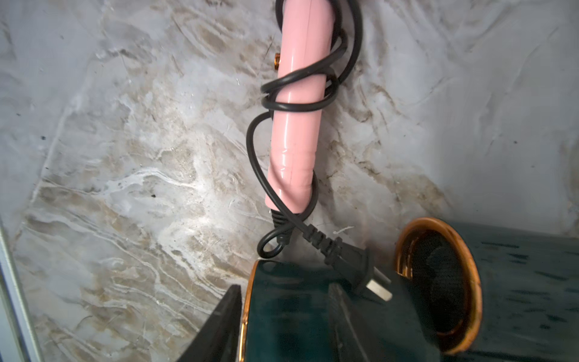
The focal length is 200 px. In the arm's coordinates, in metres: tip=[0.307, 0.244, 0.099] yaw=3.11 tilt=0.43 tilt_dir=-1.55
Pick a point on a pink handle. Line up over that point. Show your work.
Pink handle: pixel (308, 15)
Spot straight below the gripper: (288, 242)
Offset right in the image ~ 0.012 m
Offset up in the image ~ 0.148 m
Image right, in the arm's axes = (cos(yaw), sin(yaw)) = (cos(3.11), sin(3.11)) = (-1.000, 0.032)
Image up, in the arm's axes = (-sin(yaw), cos(yaw)) = (-0.032, -1.000)
Move = offset right * image right + offset up * image up = 0.012 * (-1.000, 0.032) + 0.148 * (-0.032, -1.000) = (-0.017, -0.148) m
Target = tip + move = (0.307, 0.244) + (-0.017, -0.148) = (0.290, 0.096) m
Distance to move = sqrt((-0.017)**2 + (-0.148)**2) = 0.149 m
Lined up already (within 0.02 m)? 0.149 >= 0.02, so no
